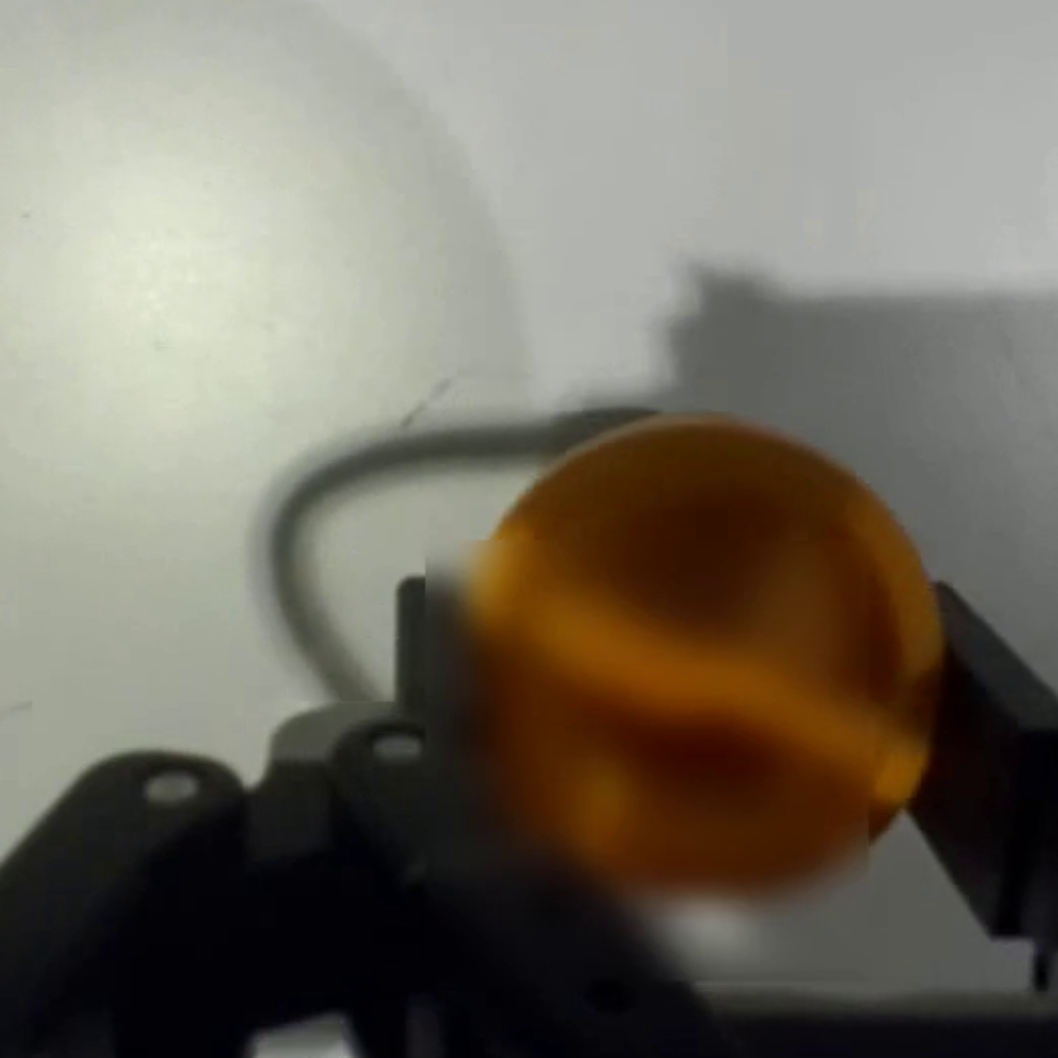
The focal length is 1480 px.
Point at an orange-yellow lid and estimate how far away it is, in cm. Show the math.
Position in the image: (704, 623)
Opposite edges: (706, 418), (706, 889)
Apparent size = 889 - 418 = 471 px
True size ≈ 4.7 cm
Distance = focal length * true size / apparent size = 1480 * 4.7 / 471 = 14.8 cm
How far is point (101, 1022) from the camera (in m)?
0.10
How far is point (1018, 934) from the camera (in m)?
0.14
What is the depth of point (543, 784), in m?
0.14
